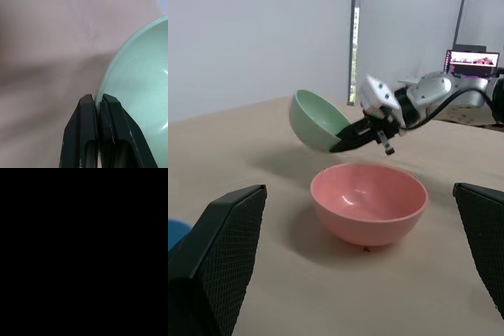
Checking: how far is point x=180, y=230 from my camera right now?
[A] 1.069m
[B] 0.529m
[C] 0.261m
[C]

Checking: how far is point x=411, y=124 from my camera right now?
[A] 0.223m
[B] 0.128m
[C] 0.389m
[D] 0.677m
[C]

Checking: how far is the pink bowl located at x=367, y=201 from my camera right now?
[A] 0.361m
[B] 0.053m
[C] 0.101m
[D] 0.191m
[A]

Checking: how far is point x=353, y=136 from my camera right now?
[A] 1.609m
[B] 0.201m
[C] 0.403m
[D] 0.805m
[C]

